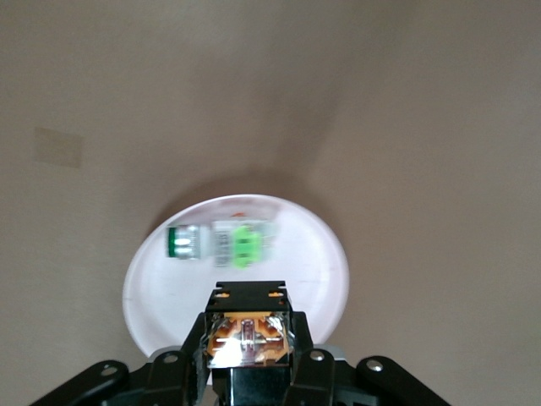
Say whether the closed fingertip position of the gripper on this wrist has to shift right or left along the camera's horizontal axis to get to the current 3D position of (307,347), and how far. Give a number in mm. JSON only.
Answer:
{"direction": "right", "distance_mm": 24}

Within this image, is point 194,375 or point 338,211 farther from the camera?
point 338,211

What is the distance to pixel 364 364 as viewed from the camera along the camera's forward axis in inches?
4.33

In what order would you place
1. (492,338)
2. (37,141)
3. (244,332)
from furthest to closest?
(492,338) → (37,141) → (244,332)

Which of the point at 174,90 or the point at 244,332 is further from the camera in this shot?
the point at 174,90

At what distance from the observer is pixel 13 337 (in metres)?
0.262

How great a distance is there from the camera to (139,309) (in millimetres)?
268

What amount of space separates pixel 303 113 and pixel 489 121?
0.172m

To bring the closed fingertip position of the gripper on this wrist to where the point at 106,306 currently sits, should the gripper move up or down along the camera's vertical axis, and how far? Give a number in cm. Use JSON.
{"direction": "down", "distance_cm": 2.1}

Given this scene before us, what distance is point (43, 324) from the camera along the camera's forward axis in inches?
10.37

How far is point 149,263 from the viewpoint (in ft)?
0.850

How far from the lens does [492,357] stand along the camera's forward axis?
1.295ft

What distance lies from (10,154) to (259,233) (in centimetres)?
17.8

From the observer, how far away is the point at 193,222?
0.248m

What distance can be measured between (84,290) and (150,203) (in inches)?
3.59

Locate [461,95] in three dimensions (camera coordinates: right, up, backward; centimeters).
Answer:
(16.0, 9.4, -27.5)

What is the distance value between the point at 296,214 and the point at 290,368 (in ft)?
0.500

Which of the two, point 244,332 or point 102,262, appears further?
point 102,262

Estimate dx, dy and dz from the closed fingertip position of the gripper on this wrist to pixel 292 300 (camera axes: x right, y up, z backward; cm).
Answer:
(2.8, -2.5, -14.1)

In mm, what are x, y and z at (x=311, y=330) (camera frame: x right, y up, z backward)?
(37, -119, -314)

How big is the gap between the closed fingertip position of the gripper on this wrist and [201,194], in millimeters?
125

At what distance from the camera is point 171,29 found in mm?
216

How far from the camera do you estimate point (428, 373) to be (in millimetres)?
380

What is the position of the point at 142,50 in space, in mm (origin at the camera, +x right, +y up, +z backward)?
(-87, 104, -216)

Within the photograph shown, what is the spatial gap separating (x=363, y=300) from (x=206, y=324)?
22.0 cm

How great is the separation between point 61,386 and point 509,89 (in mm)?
362

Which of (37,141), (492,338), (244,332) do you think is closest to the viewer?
(244,332)
